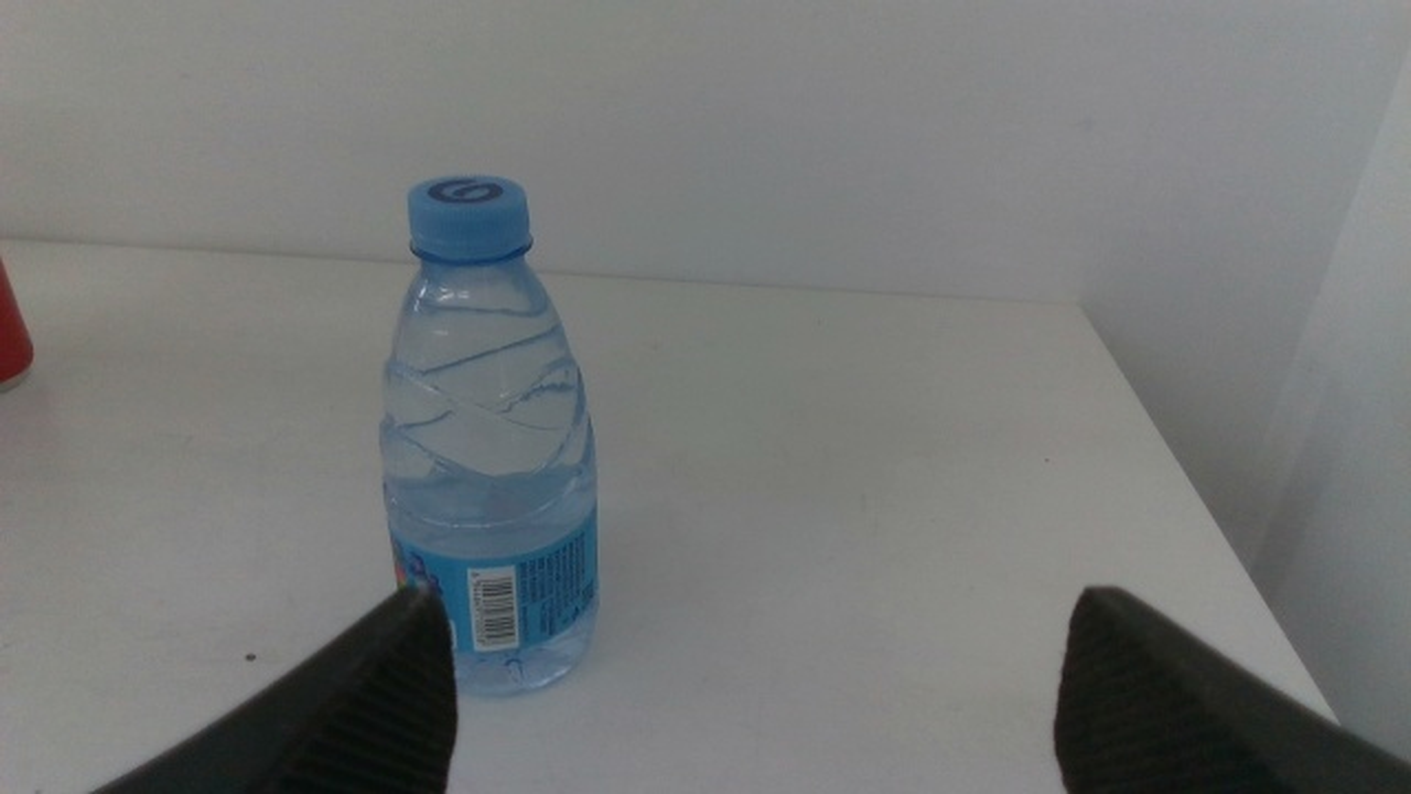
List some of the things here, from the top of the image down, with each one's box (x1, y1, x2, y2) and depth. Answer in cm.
clear plastic water bottle: [381, 176, 597, 695], 28.9 cm
red can: [0, 262, 33, 393], 48.9 cm

